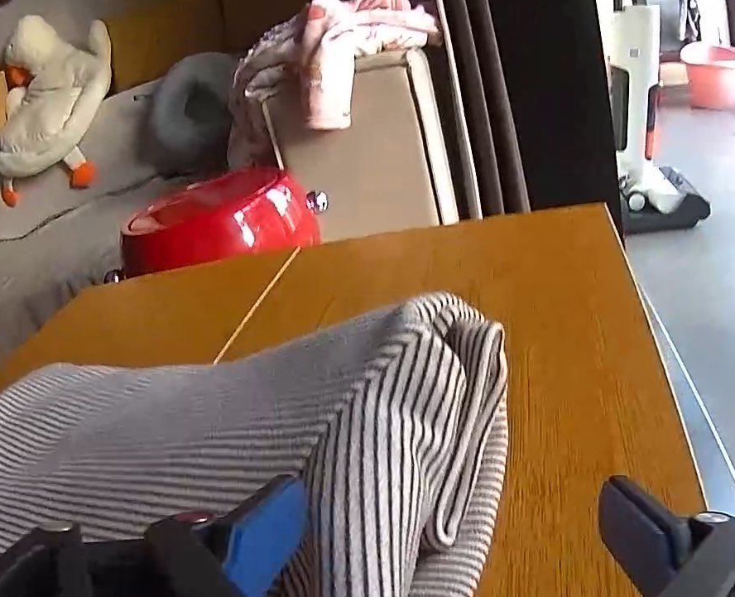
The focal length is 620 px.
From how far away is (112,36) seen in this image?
5.666 feet

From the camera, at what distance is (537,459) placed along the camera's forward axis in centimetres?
25.5

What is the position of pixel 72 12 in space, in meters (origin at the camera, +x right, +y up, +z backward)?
(-1.033, 0.979, -1.781)

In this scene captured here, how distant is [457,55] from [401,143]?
164 millimetres

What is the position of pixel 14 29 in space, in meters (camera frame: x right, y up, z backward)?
(-1.302, 0.976, -1.819)

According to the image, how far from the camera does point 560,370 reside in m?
0.309

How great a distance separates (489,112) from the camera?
918mm

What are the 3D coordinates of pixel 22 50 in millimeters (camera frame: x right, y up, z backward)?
(-1175, 835, -1720)

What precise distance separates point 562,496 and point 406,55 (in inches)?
29.17

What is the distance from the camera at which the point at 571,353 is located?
0.321 m

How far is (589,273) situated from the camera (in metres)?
0.396

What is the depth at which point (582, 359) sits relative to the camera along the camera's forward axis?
311mm

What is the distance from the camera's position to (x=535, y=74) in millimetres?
925

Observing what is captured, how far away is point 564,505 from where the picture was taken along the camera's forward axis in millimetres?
226

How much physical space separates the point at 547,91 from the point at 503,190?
183 millimetres

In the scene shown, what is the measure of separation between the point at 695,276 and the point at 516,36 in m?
0.827
